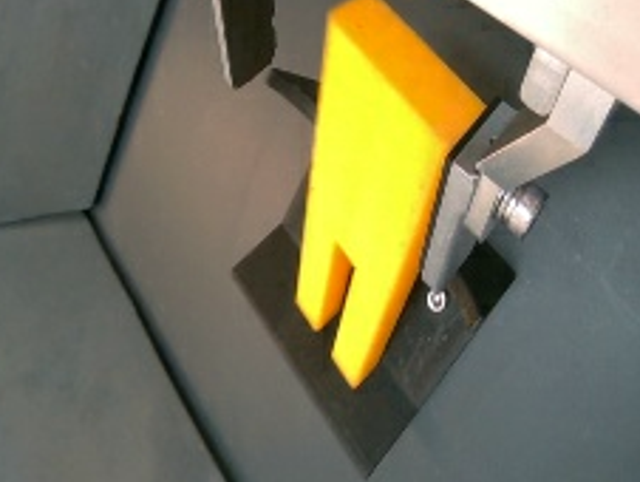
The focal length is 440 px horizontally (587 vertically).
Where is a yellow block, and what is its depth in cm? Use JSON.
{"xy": [392, 111], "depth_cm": 13.5}
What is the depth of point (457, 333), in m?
0.23
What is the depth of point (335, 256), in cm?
21.0
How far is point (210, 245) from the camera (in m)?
0.33
